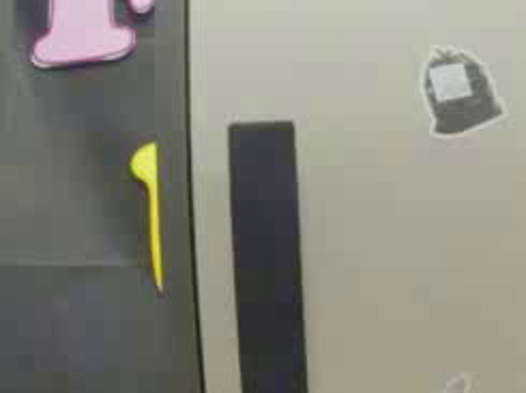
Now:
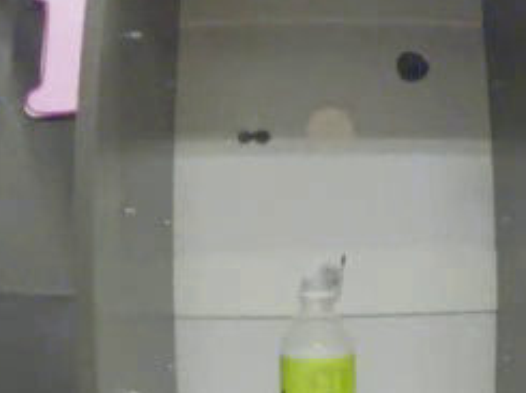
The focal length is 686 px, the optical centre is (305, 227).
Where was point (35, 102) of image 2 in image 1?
[43, 51]
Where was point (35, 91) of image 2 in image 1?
[43, 40]
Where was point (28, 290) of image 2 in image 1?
[46, 264]
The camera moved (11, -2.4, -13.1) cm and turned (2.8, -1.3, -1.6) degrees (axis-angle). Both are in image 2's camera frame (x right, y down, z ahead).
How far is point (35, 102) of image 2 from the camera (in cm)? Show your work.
Same point in image 1: (43, 51)
Lens distortion: too large to triangulate
Estimated depth ≈ 122.7 cm
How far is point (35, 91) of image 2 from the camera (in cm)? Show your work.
Same point in image 1: (43, 40)
Lens distortion: too large to triangulate
Estimated depth ≈ 121.4 cm
